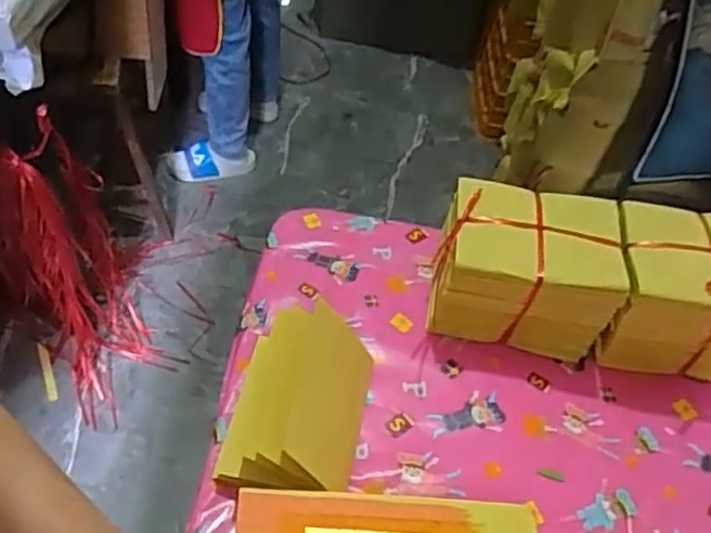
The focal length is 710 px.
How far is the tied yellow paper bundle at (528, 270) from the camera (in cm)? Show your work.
Opposite edges: (436, 257), (630, 287)
Real size ≈ 20.6 cm
Apparent size = sqrt((630 - 436)^2 + (287 - 257)^2) = 196 px
Distance from the camera = focal length * real size / apparent size = 710 * 20.6 / 196 = 74.6 cm
